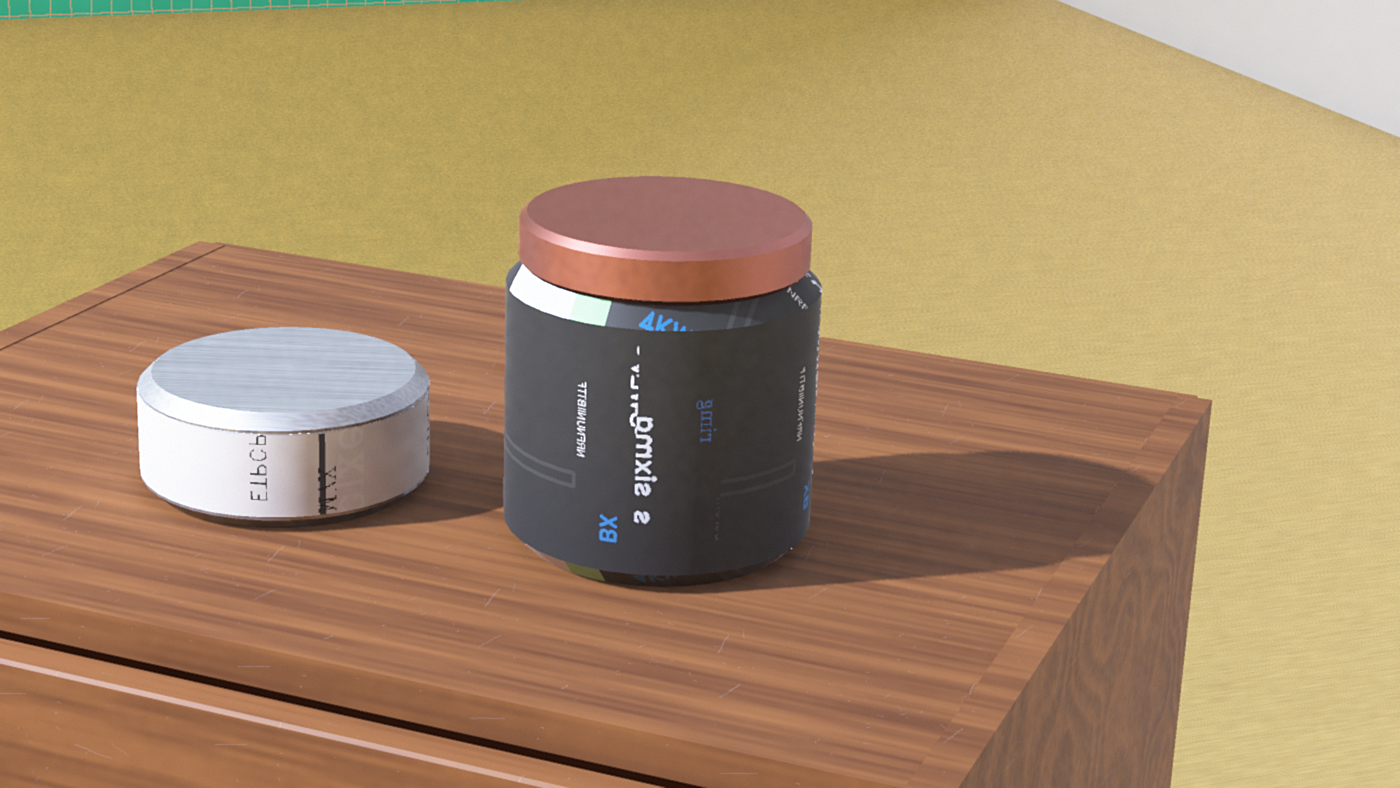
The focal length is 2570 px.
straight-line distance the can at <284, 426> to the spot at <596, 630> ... 0.11 m
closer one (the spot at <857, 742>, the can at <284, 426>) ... The spot at <857, 742>
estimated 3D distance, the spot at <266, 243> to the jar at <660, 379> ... 2.02 m
